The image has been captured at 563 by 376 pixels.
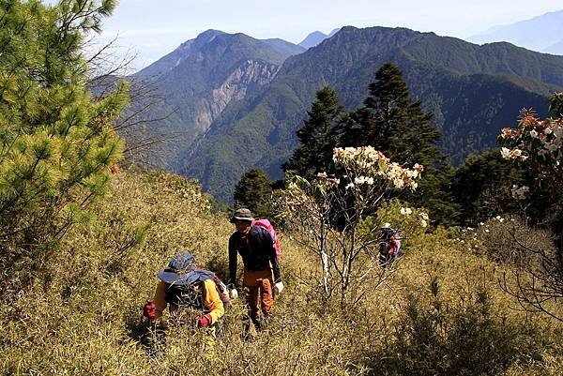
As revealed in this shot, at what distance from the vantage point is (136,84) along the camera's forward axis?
9516 mm

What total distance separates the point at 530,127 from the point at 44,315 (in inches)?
189

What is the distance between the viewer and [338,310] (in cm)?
488

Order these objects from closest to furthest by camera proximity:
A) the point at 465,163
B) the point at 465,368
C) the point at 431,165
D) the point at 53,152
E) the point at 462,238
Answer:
the point at 53,152, the point at 465,368, the point at 462,238, the point at 431,165, the point at 465,163

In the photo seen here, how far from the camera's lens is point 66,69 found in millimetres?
4867

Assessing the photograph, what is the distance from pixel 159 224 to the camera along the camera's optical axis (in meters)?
6.97

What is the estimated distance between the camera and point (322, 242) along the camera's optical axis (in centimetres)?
567

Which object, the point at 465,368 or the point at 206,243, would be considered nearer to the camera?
the point at 465,368

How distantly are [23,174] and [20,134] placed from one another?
92cm

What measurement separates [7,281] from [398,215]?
758 cm

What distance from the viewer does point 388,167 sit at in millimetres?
5586

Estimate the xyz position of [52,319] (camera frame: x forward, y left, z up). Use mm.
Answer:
(4074, 2164, -1239)

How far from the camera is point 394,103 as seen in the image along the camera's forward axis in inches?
1070

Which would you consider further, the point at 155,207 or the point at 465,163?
the point at 465,163

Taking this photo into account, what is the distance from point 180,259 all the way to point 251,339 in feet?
4.10

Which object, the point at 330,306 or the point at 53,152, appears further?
the point at 330,306

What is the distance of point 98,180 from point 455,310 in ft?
14.0

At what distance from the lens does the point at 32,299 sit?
418 centimetres

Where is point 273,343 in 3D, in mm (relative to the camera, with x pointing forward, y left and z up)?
(3051, 56, -1100)

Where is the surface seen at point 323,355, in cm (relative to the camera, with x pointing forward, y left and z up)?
(320, -31, -124)

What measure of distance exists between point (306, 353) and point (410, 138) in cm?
2611

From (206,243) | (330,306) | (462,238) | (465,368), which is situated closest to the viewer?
(465,368)

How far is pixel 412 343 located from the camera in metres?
4.31
